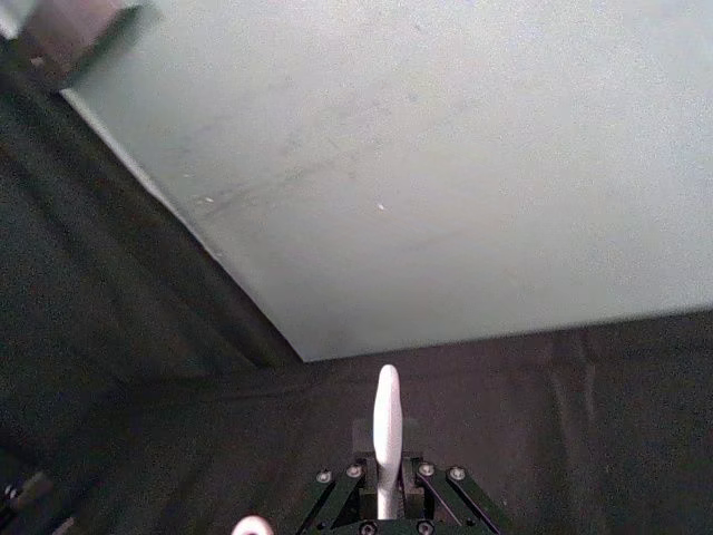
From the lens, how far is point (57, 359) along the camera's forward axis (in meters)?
0.800

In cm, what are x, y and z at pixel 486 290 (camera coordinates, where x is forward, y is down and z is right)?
(76.6, 3.8, 22.8)

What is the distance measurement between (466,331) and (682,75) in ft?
1.697

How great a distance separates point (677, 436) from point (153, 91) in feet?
2.656

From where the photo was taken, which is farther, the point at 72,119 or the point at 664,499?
the point at 72,119

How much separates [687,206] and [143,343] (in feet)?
3.126

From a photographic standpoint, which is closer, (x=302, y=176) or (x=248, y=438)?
(x=248, y=438)

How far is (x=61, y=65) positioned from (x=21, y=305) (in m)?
0.414

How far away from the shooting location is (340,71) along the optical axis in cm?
60.6

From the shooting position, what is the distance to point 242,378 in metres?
0.602

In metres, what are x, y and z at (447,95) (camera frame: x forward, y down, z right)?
(0.579, -0.230, 0.122)

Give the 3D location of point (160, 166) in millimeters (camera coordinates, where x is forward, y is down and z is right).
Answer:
(828, -193, -369)

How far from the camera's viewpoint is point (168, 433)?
599mm

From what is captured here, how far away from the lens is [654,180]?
0.563 metres

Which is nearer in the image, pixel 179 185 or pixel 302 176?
pixel 302 176

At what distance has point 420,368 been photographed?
0.435m

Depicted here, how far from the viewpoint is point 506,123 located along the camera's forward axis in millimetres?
577

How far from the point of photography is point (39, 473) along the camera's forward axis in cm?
42.4

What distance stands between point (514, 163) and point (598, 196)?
12.4 centimetres

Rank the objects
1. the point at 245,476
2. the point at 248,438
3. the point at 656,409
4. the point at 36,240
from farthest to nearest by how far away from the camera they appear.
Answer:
1. the point at 36,240
2. the point at 248,438
3. the point at 245,476
4. the point at 656,409

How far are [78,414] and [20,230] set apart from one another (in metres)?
0.352

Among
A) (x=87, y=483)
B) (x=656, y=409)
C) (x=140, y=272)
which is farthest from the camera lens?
(x=140, y=272)

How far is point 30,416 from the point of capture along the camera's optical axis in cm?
76.8
